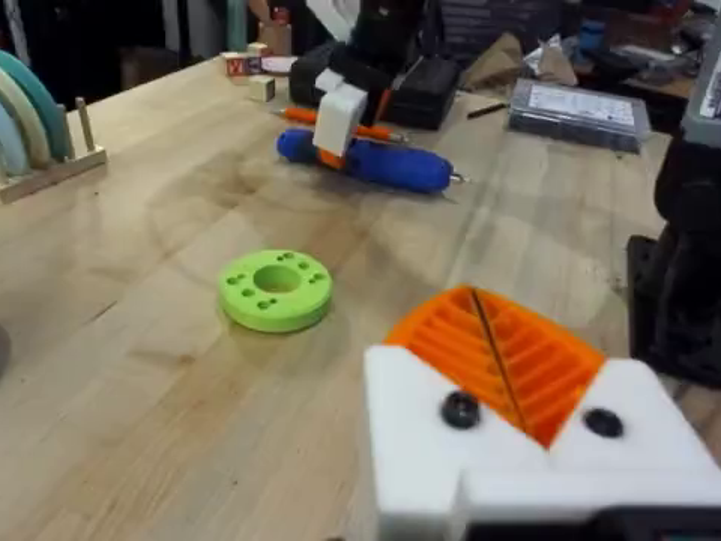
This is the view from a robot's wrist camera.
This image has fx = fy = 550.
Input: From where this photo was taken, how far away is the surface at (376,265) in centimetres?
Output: 49.9
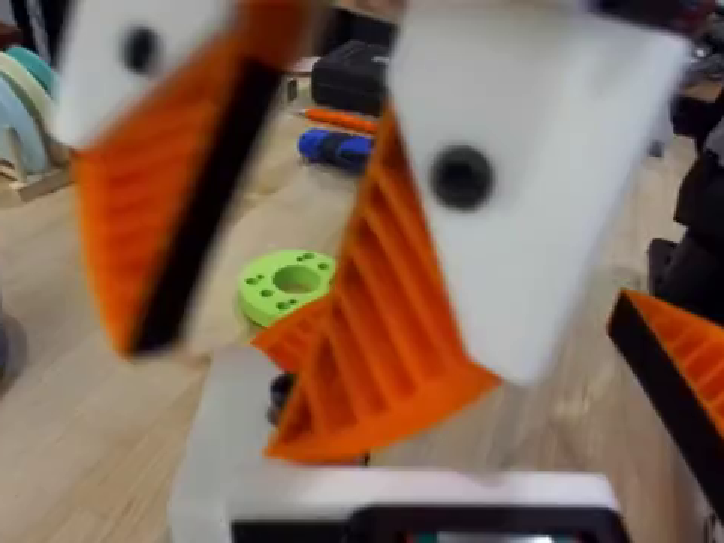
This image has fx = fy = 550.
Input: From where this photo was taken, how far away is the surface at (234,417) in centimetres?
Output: 11.8
